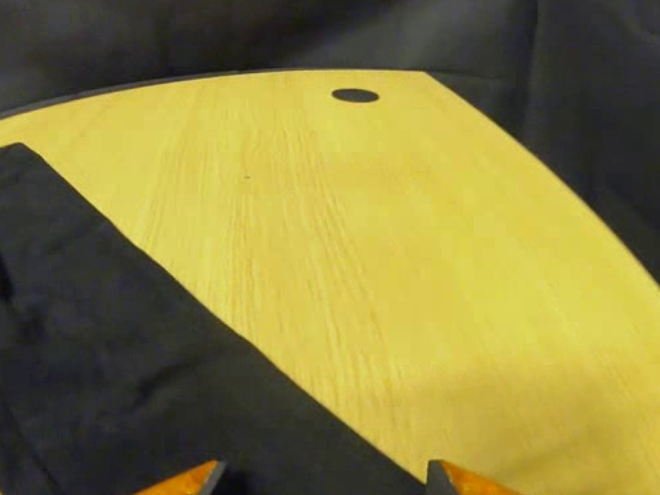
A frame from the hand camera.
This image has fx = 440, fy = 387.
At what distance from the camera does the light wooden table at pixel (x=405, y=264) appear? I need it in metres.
0.229 meters

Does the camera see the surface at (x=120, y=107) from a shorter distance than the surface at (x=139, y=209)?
no

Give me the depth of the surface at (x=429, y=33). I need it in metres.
0.738 meters

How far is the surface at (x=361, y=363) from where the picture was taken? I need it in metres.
0.174 meters

